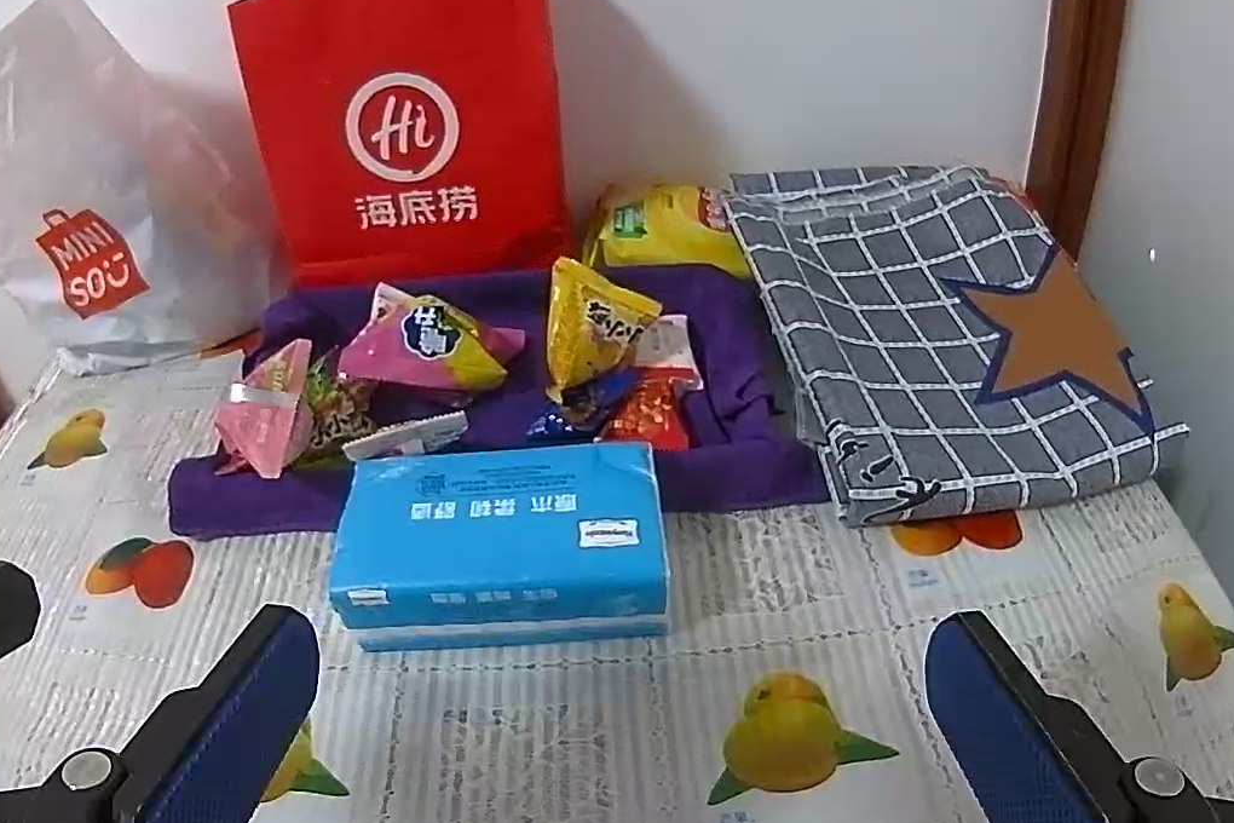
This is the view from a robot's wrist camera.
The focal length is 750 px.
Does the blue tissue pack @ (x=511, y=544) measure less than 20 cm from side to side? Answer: Yes.
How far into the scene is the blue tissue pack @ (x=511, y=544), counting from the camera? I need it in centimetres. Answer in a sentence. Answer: The blue tissue pack @ (x=511, y=544) sits 32.5 cm from the camera.
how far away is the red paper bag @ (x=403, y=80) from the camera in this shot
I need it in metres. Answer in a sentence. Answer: The distance from the camera to the red paper bag @ (x=403, y=80) is 0.468 m.
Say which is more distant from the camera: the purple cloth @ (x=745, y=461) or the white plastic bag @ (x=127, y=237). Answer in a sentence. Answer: From the camera's viewpoint, the farther of the purple cloth @ (x=745, y=461) and the white plastic bag @ (x=127, y=237) is the white plastic bag.
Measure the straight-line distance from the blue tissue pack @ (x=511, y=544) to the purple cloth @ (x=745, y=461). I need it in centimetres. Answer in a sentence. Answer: In the real scene, the blue tissue pack @ (x=511, y=544) and the purple cloth @ (x=745, y=461) are separated by 14.0 cm, point to point.
